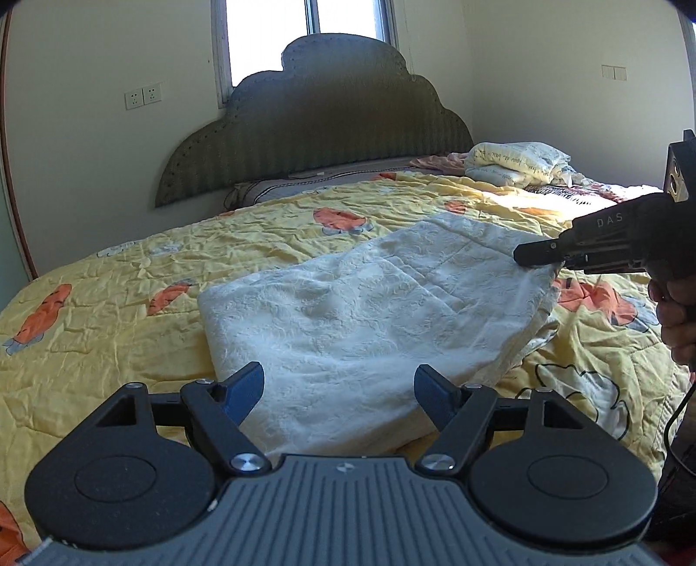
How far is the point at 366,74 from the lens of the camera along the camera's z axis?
4.953 ft

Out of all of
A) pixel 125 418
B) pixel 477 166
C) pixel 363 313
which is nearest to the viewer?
pixel 125 418

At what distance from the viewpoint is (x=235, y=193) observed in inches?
52.77

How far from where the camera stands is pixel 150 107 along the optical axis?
3.573ft

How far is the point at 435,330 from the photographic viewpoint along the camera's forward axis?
7.97 inches

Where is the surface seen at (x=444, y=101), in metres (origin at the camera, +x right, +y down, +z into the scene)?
(0.691, -1.317, 1.890)

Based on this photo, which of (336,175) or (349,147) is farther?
(349,147)

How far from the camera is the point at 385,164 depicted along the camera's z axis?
165.2 cm

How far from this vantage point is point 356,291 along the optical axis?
0.883ft

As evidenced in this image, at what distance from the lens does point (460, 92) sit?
1926 mm

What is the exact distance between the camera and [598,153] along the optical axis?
1.347 metres

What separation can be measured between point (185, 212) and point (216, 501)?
1.543m

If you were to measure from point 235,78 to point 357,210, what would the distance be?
1.201 metres

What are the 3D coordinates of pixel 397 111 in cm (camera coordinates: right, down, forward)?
(31.7, -107.2, 169.8)

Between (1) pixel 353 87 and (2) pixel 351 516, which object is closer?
(2) pixel 351 516

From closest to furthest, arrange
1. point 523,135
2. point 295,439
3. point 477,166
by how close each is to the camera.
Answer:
point 295,439 → point 477,166 → point 523,135

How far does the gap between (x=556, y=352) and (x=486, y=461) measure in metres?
0.235

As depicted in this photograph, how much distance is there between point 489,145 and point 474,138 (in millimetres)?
1372

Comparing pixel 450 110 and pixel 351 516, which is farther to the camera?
pixel 450 110

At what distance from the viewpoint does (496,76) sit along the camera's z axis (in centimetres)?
172.4

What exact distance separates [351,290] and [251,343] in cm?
9.3

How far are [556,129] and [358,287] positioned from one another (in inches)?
82.19

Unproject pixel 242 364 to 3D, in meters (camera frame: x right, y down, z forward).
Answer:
(-0.067, 0.047, 0.202)
